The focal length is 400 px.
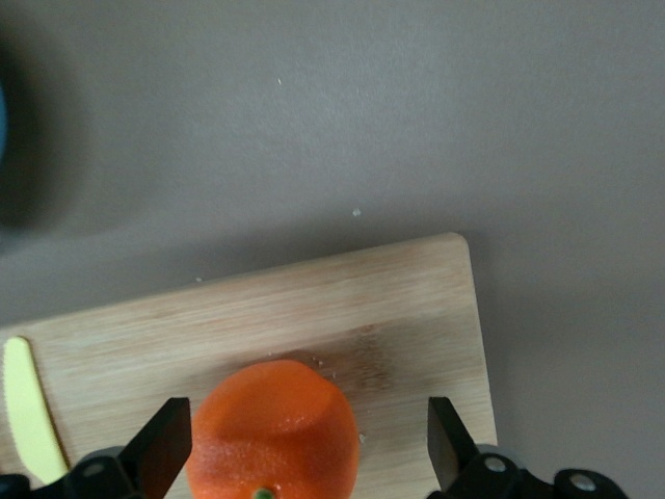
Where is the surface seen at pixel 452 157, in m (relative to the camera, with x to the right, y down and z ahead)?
(0.058, -0.048, 0.199)

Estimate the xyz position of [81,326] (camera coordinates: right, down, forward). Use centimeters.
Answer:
(-12.8, 3.7, 20.1)

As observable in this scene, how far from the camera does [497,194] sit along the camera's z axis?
7.97 inches

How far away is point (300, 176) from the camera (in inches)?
7.94

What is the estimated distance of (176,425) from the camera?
0.449ft

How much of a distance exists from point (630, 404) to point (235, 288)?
0.738 feet

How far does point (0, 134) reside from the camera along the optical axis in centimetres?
17.3

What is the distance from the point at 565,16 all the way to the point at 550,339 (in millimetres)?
161

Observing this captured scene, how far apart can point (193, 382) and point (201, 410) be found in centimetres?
4.1

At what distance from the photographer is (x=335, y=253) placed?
208 millimetres

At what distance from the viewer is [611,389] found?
0.221 m

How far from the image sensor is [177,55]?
19.2 centimetres

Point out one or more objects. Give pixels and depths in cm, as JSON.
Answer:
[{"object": "orange", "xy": [303, 421], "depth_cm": 16.0}]

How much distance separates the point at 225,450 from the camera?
152 mm

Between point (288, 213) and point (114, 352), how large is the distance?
0.373 ft
